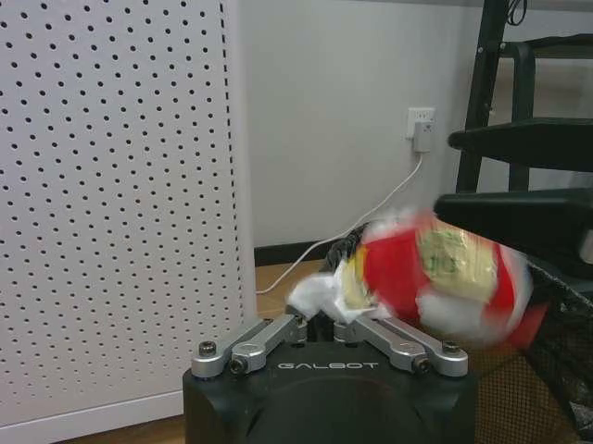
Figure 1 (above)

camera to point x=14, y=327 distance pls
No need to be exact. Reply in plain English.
That's 16 inches.
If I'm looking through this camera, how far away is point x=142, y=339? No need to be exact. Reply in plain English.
18 inches or so.
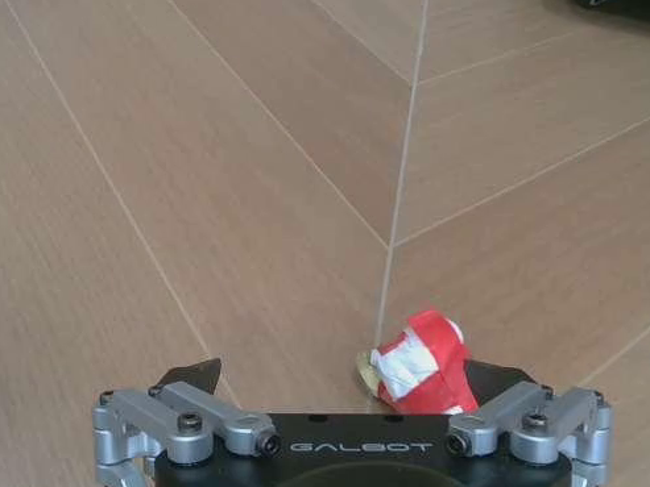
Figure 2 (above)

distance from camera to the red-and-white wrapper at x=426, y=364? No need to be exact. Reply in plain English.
Looks like 10 inches.
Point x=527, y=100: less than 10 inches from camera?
No
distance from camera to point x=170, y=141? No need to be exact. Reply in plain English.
15 inches or so.
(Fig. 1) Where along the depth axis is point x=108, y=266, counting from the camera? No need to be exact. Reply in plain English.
I'd estimate 16 inches.
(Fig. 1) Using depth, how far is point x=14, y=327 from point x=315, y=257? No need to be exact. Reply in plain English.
Best guess: 30 inches.
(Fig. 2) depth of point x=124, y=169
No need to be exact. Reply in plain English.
Estimated at 15 inches.
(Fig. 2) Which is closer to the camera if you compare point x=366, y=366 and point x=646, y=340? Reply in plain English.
The closer one is point x=366, y=366.
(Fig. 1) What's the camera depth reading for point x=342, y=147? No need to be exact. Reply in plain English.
Looks like 40 inches.
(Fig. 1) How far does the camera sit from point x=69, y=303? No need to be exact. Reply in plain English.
Roughly 16 inches.
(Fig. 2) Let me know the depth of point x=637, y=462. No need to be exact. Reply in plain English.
Approximately 11 inches.
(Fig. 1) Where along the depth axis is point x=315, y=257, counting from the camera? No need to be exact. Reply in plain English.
I'd say 43 inches.
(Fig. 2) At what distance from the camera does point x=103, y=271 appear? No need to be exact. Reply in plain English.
It's roughly 12 inches from the lens.
